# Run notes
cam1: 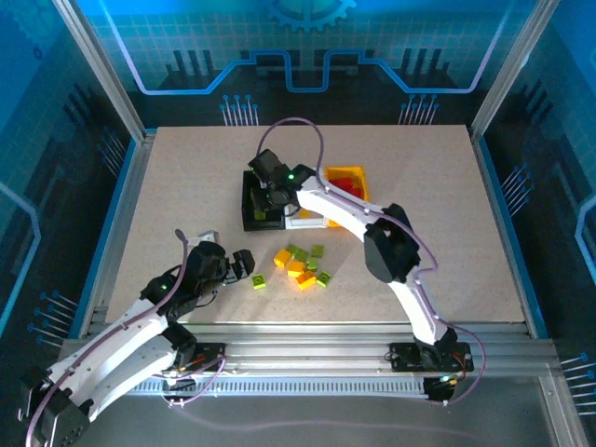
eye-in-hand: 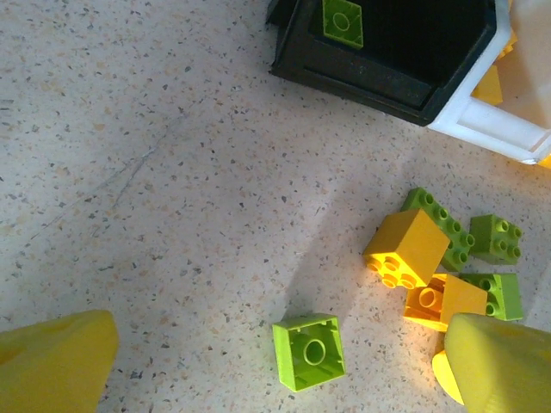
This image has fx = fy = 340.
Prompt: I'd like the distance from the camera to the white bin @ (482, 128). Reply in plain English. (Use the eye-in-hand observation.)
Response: Looks like 0.243 meters.

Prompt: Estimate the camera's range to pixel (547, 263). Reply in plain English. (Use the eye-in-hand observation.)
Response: Close to 0.307 meters.

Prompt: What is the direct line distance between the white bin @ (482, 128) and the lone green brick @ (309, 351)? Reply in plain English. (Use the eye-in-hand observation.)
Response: Roughly 0.200 meters in a straight line.

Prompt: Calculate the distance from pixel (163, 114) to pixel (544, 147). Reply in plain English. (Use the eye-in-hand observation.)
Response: roughly 0.289 meters

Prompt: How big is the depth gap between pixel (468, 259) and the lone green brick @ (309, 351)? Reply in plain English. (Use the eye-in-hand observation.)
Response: It's 0.086 meters deeper.

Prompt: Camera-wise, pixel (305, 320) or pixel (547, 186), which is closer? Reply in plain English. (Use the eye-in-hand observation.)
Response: Pixel (305, 320) is the nearer one.

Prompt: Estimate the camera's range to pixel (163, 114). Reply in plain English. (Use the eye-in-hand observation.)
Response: I'd say 0.188 meters.

